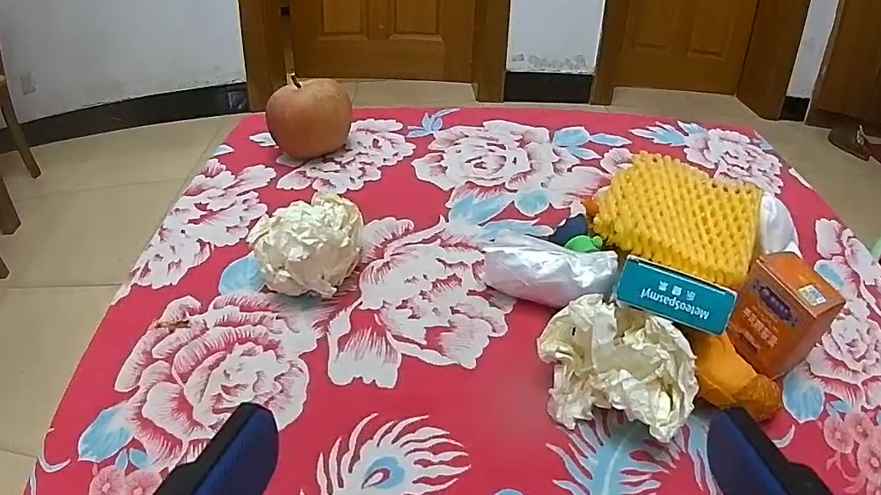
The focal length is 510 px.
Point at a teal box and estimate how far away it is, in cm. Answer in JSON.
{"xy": [675, 295], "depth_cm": 20.1}
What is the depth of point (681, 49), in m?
2.107
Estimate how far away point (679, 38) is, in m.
2.070
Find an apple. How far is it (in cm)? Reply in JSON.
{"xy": [309, 118], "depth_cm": 36.3}
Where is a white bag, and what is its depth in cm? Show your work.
Location: (549, 273)
Edges: (540, 304), (552, 243)
Span in pixels = √((552 − 540)² + (304 − 243)²) = 62 px
Actual span ≈ 3.3 cm
Depth = focal length × actual span ÷ span in pixels = 510 × 3.3 ÷ 62 = 27.1 cm
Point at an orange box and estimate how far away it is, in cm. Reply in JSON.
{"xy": [787, 315], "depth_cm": 22.1}
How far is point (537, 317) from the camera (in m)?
0.272
